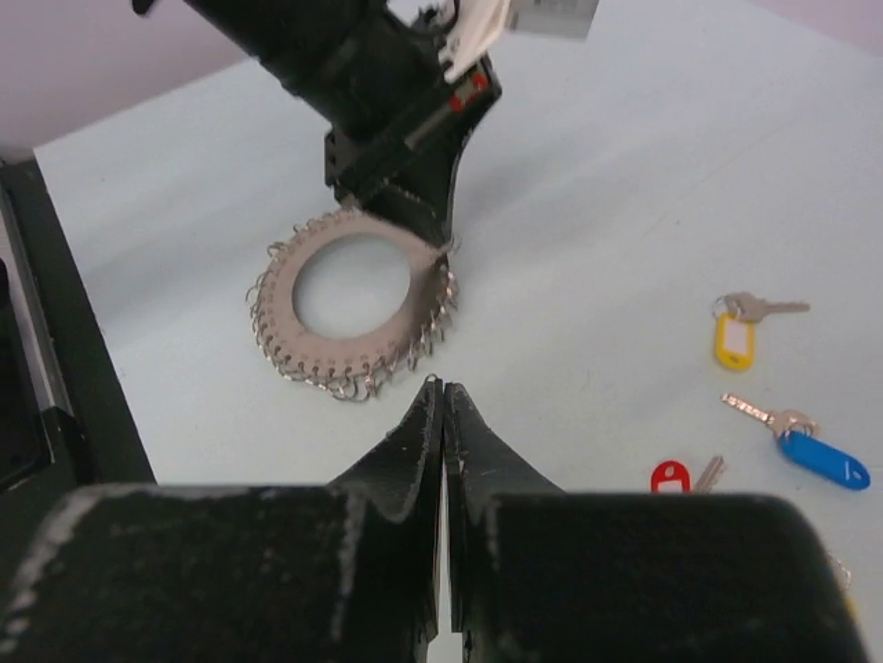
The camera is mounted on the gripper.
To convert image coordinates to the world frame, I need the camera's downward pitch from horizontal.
56 deg.
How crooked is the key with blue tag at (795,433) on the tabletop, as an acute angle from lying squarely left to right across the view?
54 deg.
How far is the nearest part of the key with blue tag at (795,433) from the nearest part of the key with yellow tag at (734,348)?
0.8 in.
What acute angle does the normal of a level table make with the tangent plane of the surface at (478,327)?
90 deg.
